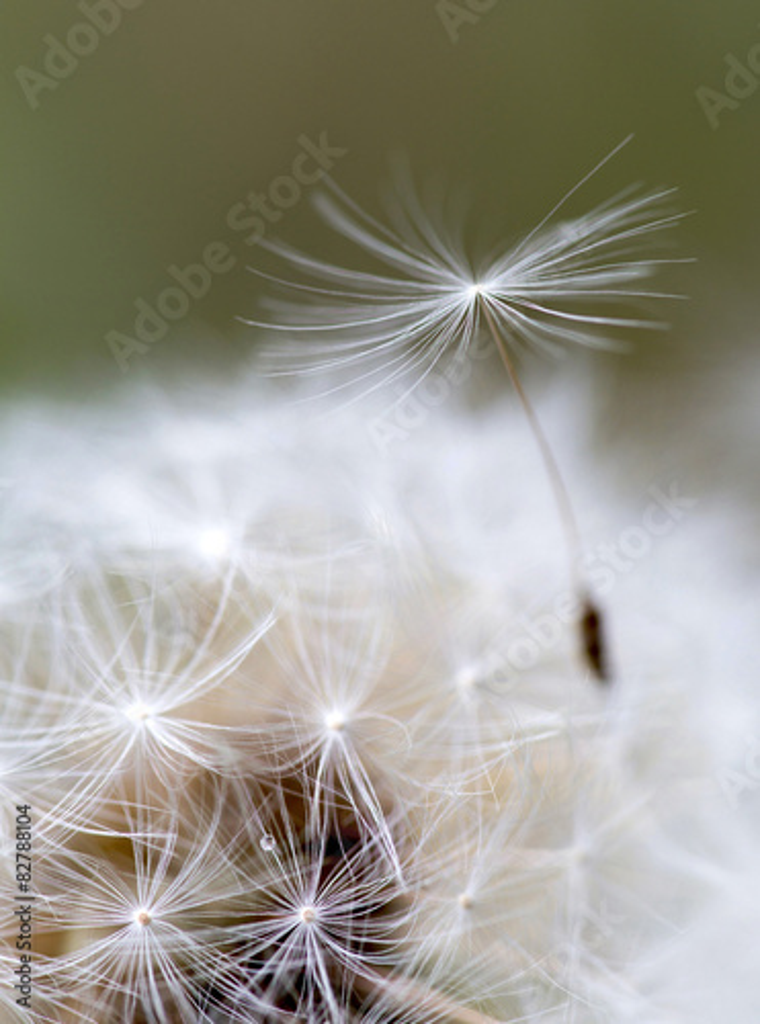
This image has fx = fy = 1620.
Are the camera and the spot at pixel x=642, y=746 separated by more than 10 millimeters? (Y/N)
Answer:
Y
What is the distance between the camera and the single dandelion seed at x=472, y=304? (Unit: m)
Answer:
0.041 meters or so.
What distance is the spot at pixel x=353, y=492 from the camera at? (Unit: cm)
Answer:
The depth is 3.7 centimeters.
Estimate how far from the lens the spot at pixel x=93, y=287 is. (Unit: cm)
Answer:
That's 5.1 centimeters.
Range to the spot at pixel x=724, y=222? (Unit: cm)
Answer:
5.0 centimeters from the camera.
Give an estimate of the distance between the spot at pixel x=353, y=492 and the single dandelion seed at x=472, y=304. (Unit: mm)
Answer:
The distance is about 7 millimeters.
